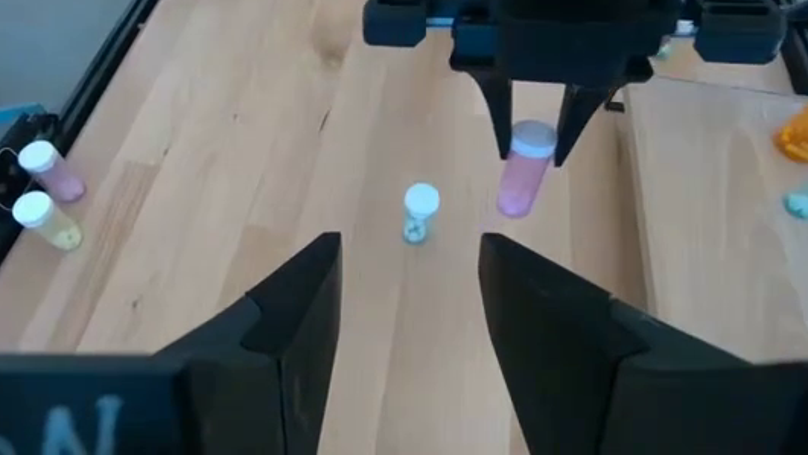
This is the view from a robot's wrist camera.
<question>Suppose a caption reads 'the pink bottle seen at (525, 178) appears on the right side of the yellowish'. Is the caption correct?</question>
<answer>Yes</answer>
<question>Would it be wrong to say the yellowish is in the right half of the picture?</question>
<answer>Yes</answer>
